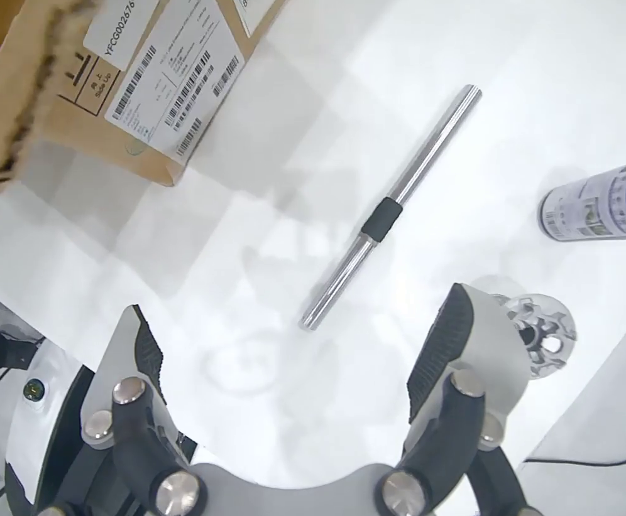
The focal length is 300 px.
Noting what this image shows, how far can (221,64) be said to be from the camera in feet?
0.77

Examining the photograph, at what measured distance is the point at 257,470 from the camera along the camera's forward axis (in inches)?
10.94

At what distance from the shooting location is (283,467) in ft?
0.90

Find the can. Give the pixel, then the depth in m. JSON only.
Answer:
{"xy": [609, 208], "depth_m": 0.172}

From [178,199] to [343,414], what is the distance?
0.25m

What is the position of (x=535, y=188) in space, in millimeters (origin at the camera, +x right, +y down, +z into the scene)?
(178, -55, 247)

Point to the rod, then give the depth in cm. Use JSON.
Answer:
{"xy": [415, 172], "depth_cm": 24.8}

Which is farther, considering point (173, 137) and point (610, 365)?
point (610, 365)

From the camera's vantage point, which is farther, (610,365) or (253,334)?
(610,365)

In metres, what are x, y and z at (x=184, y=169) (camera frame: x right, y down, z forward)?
(-0.118, -0.077, 0.273)

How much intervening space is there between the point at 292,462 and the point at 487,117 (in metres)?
0.35

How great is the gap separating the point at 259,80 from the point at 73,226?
0.739 feet

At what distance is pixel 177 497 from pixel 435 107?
11.37 inches

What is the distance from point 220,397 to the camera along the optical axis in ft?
0.91

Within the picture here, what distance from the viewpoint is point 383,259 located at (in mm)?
261

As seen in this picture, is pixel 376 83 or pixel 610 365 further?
pixel 610 365

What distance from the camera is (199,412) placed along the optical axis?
0.28 meters

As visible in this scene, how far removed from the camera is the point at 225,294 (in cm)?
27.5

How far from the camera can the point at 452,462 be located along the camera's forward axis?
0.07 meters
